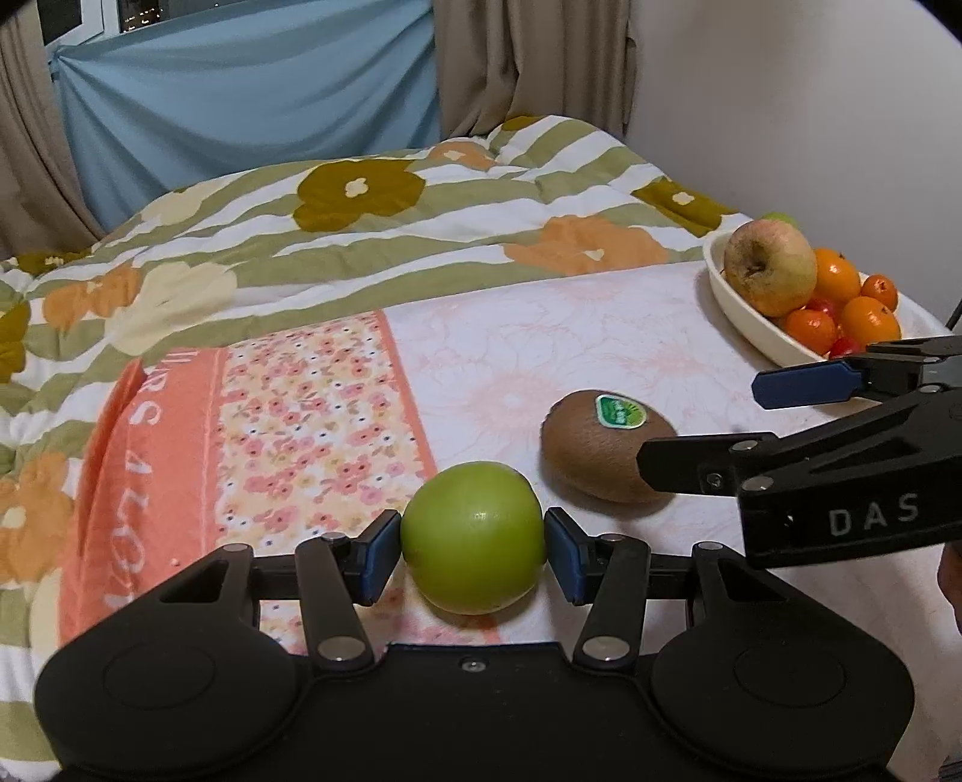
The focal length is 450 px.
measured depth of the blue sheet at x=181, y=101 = 84 cm.
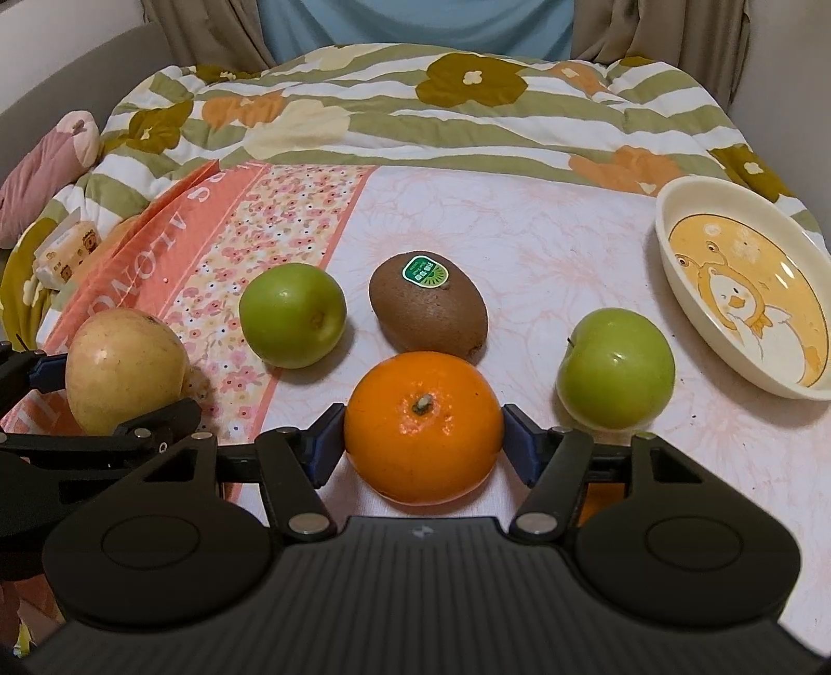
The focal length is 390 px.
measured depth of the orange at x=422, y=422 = 12 cm.
